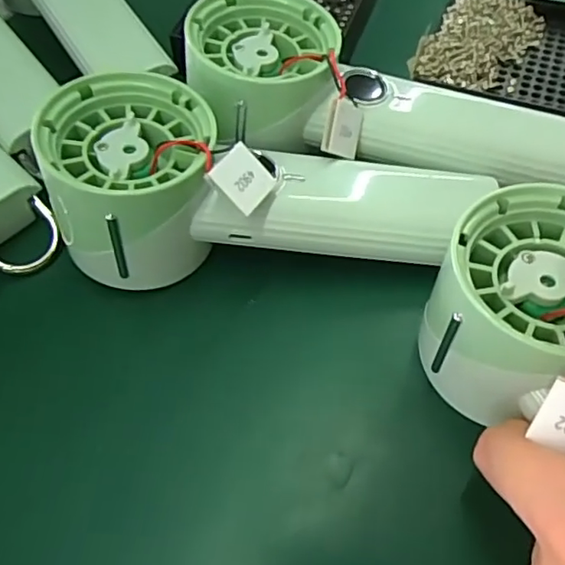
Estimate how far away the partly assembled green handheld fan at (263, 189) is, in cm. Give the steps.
Edges: (43, 180), (495, 180)
True size ≈ 18.2 cm
Size in pixels = 495 - 43 = 452 px
Focal length ≈ 570 px
Distance = focal length · true size / size in pixels = 570 · 18.2 / 452 = 23.0 cm
